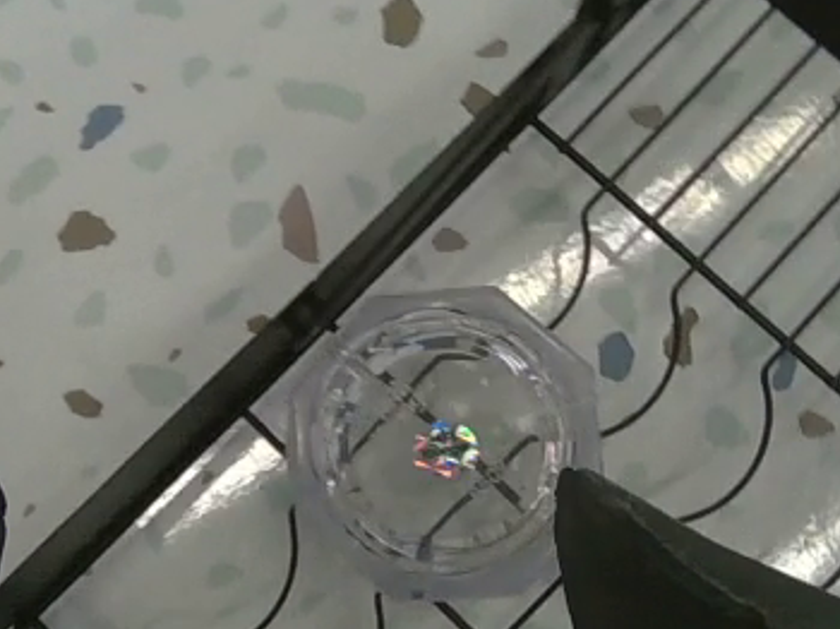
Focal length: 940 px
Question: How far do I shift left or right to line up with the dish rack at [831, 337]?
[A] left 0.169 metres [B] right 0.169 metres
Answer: B

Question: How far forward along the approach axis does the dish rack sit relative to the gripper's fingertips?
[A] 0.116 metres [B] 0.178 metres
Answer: A

